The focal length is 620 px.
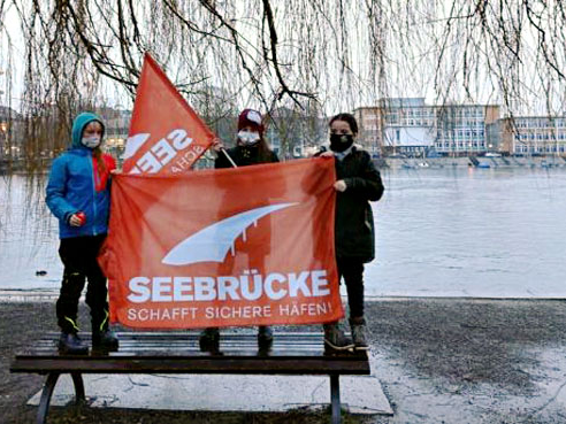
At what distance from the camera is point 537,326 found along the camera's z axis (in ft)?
20.3

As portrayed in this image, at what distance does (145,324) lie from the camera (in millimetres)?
3502

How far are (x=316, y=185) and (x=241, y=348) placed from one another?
3.59 feet

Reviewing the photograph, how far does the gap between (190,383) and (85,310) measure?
2.94m

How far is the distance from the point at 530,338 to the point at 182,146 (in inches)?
148

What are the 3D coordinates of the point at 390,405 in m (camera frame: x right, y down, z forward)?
(0.70, 1.27, 4.09)

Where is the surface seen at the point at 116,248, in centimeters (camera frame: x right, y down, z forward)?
(-98, 22, 359)

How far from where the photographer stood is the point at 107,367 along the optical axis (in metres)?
3.40

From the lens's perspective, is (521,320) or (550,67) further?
(521,320)

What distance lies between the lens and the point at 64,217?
146 inches

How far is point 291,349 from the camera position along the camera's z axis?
3.60 metres

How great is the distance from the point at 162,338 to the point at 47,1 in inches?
101

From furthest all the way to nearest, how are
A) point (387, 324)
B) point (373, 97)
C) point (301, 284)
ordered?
point (387, 324) > point (373, 97) > point (301, 284)

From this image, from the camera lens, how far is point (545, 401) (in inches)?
165

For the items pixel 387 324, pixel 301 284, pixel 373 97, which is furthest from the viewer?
pixel 387 324

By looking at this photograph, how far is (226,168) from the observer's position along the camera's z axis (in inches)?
153

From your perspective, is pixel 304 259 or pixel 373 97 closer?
pixel 304 259

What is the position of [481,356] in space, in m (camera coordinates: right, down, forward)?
(1.64, 1.20, 5.19)

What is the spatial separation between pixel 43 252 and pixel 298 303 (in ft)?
35.7

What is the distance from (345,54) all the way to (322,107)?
415 mm

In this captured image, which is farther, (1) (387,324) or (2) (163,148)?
(1) (387,324)

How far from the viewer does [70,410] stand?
12.8 feet

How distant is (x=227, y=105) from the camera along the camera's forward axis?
465cm
